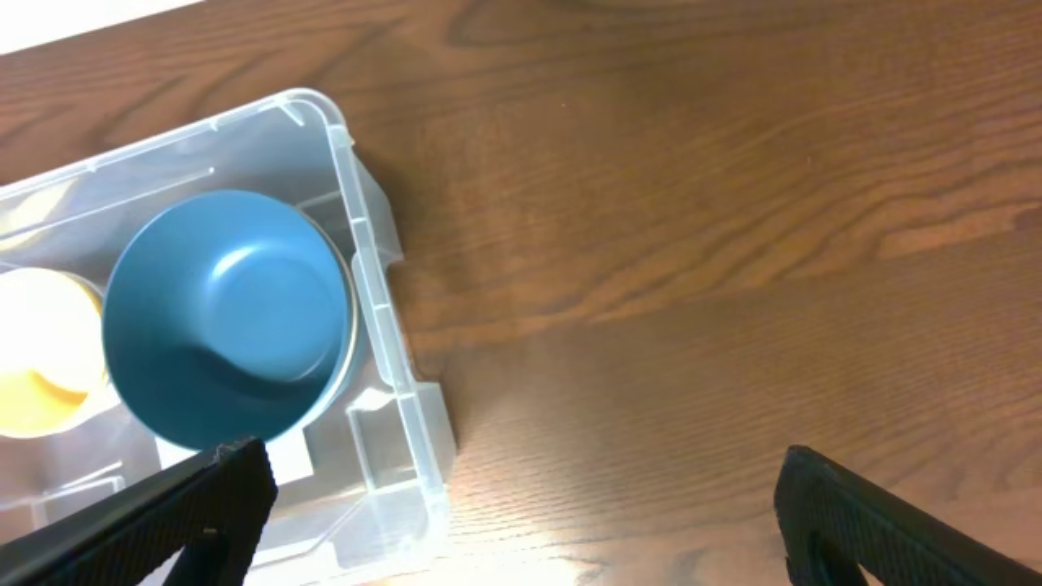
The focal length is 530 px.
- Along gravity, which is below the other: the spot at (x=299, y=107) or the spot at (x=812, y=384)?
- the spot at (x=812, y=384)
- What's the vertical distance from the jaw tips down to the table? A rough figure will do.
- 32 cm
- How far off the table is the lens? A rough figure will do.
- 41 cm
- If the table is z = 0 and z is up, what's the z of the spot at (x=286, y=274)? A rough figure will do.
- 4 cm
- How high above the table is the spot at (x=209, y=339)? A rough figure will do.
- 5 cm
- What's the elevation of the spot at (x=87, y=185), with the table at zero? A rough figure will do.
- 13 cm
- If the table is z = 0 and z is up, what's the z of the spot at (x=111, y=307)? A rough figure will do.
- 11 cm
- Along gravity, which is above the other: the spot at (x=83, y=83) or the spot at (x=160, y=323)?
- the spot at (x=160, y=323)
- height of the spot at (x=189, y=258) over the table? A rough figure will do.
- 7 cm
